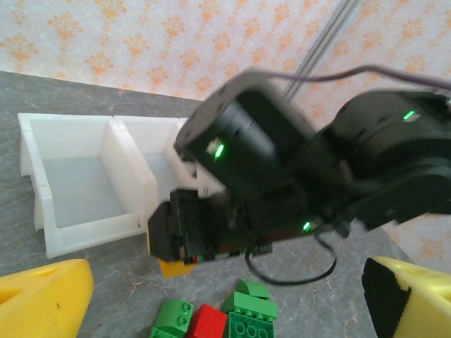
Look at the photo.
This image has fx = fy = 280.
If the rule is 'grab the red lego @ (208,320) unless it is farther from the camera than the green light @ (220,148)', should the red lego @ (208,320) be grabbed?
no

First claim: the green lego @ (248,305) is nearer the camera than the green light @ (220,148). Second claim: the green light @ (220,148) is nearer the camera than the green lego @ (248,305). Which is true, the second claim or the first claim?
the second claim

